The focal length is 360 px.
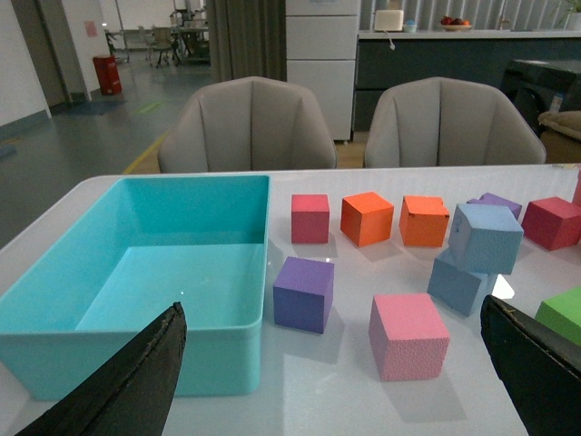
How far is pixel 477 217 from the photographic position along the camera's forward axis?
1.331ft

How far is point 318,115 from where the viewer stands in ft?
3.193

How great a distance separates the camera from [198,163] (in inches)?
40.16

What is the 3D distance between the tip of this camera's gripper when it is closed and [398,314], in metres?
0.281

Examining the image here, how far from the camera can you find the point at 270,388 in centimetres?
36.1

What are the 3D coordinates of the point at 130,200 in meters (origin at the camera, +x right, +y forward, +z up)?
(-0.251, 0.567, 0.036)

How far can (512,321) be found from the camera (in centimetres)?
8.6

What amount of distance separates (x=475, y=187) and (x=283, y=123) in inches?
20.43

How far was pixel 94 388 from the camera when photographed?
0.069 meters

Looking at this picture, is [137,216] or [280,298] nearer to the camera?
[280,298]

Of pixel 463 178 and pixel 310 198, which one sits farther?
pixel 463 178

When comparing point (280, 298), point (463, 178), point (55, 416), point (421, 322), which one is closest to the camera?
point (55, 416)

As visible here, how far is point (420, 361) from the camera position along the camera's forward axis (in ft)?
1.138

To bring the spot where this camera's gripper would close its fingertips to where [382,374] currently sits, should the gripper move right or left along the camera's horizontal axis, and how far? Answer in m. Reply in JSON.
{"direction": "right", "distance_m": 0.083}

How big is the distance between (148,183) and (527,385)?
21.90 inches

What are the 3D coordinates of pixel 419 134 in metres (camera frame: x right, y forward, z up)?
(0.370, 1.030, 0.252)

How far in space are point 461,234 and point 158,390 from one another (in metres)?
0.406

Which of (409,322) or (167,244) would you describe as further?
(167,244)

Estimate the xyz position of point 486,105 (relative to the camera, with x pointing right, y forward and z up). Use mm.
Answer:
(551, 1010, 330)

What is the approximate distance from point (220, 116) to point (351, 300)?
2.410 feet

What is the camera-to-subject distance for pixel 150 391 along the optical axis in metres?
0.079

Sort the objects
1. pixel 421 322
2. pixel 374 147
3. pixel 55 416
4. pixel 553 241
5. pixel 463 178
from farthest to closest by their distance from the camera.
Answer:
pixel 374 147
pixel 463 178
pixel 553 241
pixel 421 322
pixel 55 416

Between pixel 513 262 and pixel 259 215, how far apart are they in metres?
0.355

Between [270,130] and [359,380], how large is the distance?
2.599 ft

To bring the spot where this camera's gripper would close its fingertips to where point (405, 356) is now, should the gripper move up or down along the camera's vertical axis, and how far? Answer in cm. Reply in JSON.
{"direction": "down", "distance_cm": 10.5}

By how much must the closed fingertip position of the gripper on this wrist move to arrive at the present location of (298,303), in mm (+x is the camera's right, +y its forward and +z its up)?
(0, 297, -67)

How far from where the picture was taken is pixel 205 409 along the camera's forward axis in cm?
34.0
